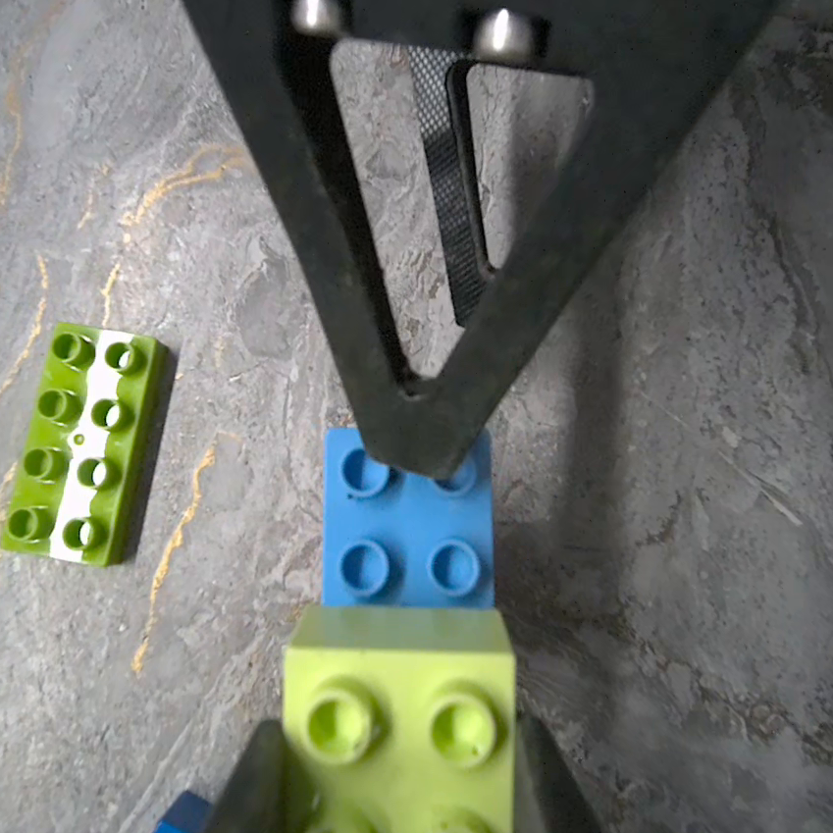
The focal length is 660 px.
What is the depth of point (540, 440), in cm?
20.0
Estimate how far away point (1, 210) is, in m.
0.214
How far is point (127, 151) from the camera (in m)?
0.217
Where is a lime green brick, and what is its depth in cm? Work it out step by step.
Pixel: (102, 378)
Edge pixels: (29, 431), (143, 459)
Size in pixels = sqrt((143 - 29)**2 + (459 - 431)**2) = 117 px
Actual size ~ 3.4 cm
Distance = focal length * actual size / size in pixels = 660 * 3.4 / 117 = 19.2 cm
